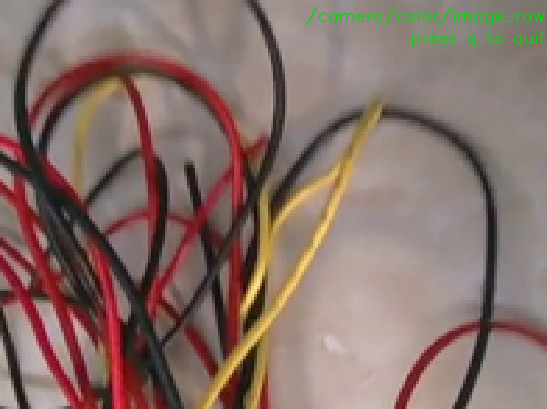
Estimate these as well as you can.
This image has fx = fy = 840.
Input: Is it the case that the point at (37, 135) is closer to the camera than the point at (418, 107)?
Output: No.
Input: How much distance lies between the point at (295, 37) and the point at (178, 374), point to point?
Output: 4.6 inches.
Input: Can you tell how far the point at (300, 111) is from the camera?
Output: 10.4 inches.
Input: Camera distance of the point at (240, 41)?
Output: 10.7 inches.
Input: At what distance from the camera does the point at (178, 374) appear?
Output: 11.1 inches.
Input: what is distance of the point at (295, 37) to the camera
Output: 10.4 inches.
